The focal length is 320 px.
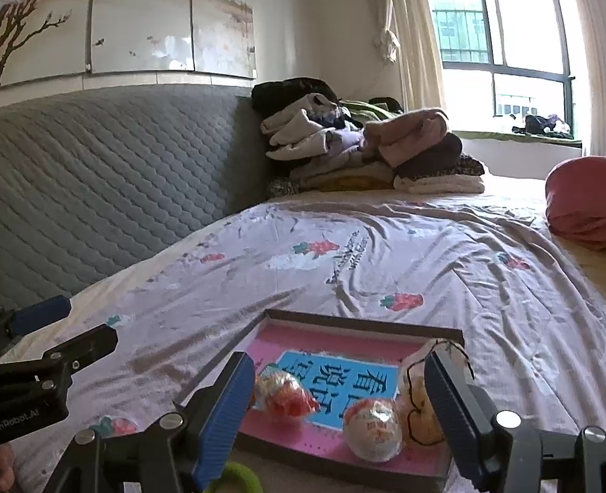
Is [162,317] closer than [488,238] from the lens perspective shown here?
Yes

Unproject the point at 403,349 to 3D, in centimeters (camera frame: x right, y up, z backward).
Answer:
(13.2, -13.6, -38.9)

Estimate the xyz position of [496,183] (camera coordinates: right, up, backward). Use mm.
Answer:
(868, 306, -1239)

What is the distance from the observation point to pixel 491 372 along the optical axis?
31.6 cm

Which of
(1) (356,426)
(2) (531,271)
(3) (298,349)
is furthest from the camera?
(2) (531,271)

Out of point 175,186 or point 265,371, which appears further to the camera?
point 175,186

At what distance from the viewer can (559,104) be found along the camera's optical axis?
2311 mm

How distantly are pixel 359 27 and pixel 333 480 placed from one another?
121.55 inches

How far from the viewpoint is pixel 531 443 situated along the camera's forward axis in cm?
5.2

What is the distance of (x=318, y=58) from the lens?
2.638 meters

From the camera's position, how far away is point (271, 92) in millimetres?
1463

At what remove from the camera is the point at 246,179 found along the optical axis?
1388 millimetres

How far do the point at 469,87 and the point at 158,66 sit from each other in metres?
2.961

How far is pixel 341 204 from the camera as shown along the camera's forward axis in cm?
103.3

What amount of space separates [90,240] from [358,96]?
8.293 feet

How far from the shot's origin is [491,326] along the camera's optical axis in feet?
1.299

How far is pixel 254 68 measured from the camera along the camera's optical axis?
1811mm

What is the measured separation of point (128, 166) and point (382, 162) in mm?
1015

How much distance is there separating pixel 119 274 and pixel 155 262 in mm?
115

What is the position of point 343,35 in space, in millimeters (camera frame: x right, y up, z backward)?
(300, 1940, -2443)

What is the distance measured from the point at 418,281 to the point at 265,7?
2.259m

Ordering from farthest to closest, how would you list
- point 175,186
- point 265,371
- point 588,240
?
point 175,186, point 588,240, point 265,371

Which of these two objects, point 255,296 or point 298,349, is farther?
point 255,296
